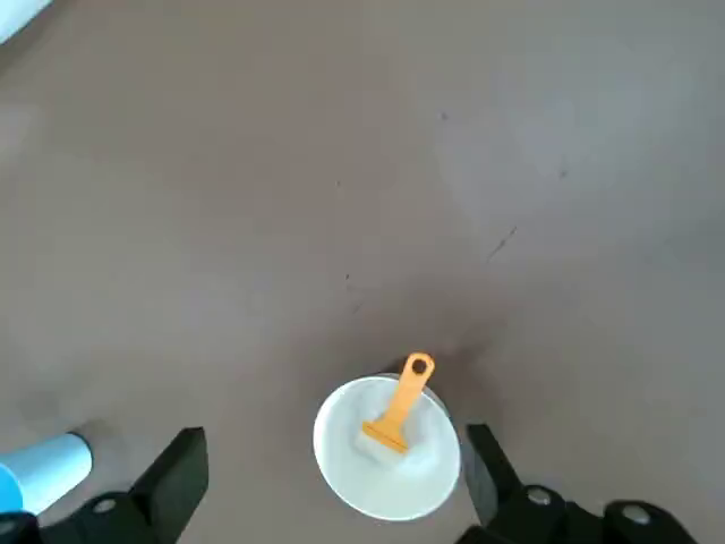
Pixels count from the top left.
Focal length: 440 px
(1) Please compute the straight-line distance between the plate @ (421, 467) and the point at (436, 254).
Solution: 17.8 centimetres or so.
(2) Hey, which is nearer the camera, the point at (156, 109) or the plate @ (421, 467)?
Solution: The plate @ (421, 467) is the nearer one.
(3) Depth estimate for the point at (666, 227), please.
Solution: The camera is 31.6 centimetres from the point at (666, 227).
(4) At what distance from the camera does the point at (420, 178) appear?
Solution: About 36.2 centimetres.
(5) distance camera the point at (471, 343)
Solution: 36.5 centimetres.
